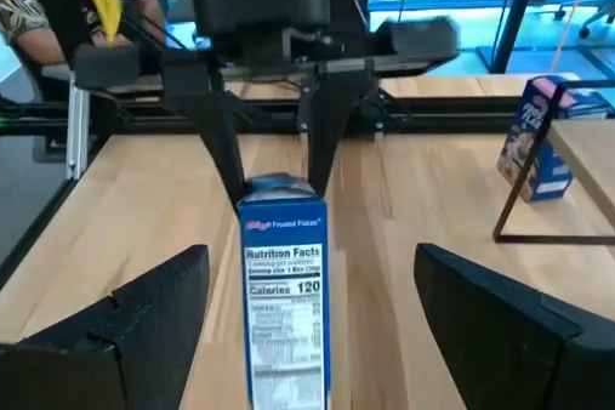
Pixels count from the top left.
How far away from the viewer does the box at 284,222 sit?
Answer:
I'd say 0.179 metres.
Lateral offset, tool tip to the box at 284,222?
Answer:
Best guess: 0.008 metres left.
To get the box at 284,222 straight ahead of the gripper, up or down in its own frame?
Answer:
It's down.
